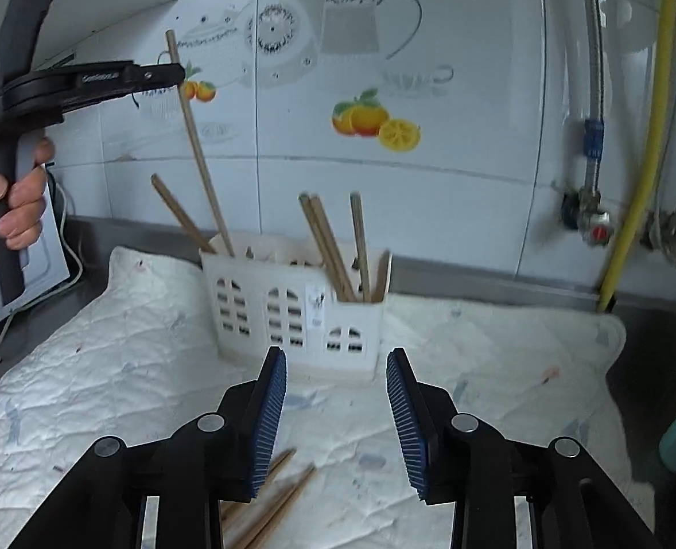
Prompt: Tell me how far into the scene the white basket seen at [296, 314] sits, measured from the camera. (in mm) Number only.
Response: 348

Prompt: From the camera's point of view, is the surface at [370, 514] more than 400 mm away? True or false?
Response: false

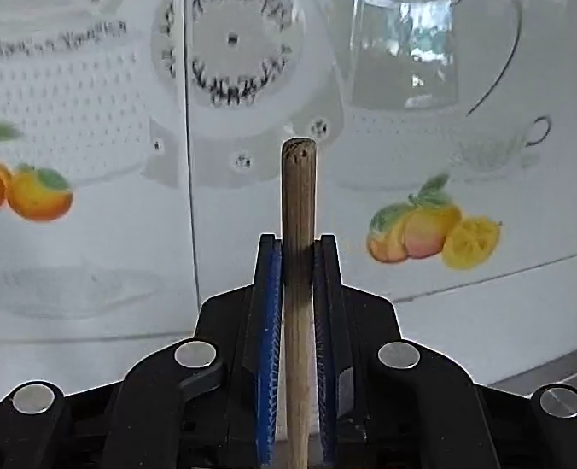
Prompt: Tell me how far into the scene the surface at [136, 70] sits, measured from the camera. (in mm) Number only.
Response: 231

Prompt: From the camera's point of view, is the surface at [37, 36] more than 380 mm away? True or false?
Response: false

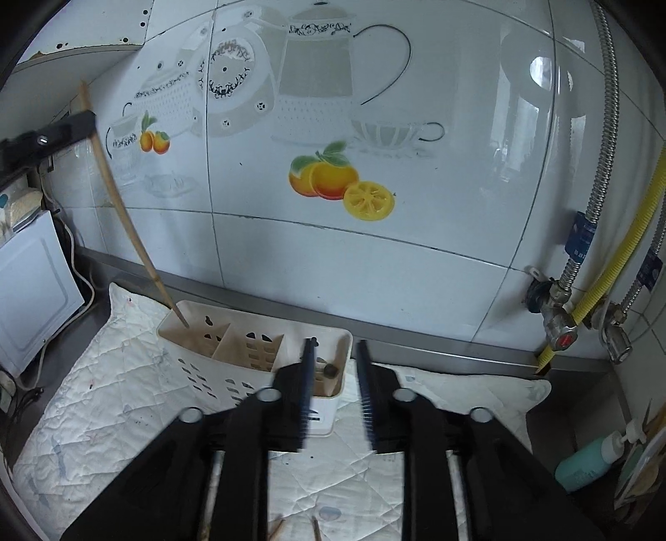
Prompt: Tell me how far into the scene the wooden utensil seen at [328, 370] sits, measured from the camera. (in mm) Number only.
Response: 251

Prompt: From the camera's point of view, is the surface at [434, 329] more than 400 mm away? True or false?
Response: false

